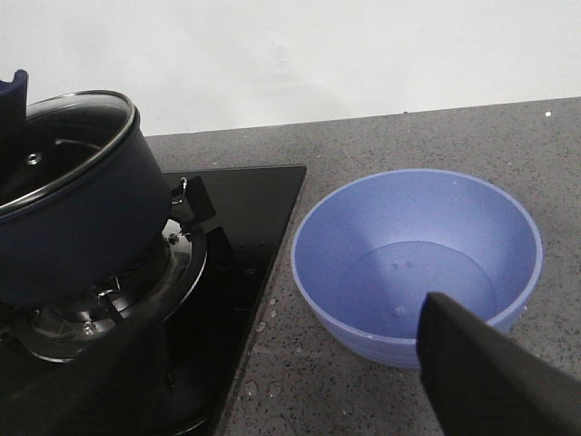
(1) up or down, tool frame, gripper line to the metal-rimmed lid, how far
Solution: Move 6 millimetres up.
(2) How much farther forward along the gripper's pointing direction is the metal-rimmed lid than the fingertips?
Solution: Around 246 millimetres forward.
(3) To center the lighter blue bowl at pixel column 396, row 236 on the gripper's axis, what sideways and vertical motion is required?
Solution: Go 83 millimetres to the right and 72 millimetres down.
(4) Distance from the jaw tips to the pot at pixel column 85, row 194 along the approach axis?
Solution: 178 millimetres in the pointing direction.
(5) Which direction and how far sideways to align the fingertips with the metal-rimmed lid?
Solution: 169 millimetres to the left, more or less.
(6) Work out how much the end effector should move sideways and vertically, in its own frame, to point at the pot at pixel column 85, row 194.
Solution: Aligning the claw with the pot at pixel column 85, row 194 in the end effector's frame takes 133 millimetres to the left and 23 millimetres down.
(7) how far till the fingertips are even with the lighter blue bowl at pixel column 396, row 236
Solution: Roughly 219 millimetres.
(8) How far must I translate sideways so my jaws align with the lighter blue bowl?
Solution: About 83 millimetres to the right, I think.
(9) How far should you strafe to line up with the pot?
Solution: Best guess: 133 millimetres to the left.
